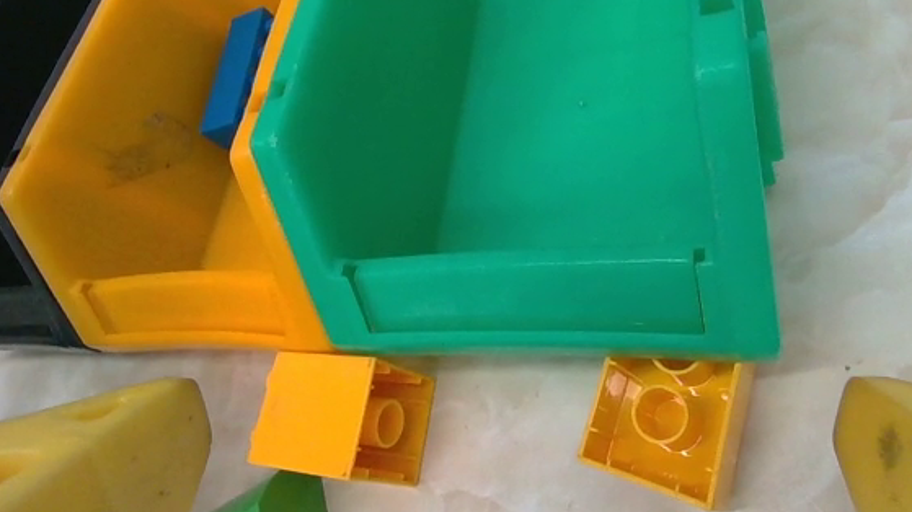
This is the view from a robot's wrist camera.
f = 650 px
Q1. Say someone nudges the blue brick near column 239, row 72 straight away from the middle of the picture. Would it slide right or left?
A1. Left.

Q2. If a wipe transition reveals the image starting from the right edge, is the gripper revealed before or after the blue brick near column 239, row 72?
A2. Before.

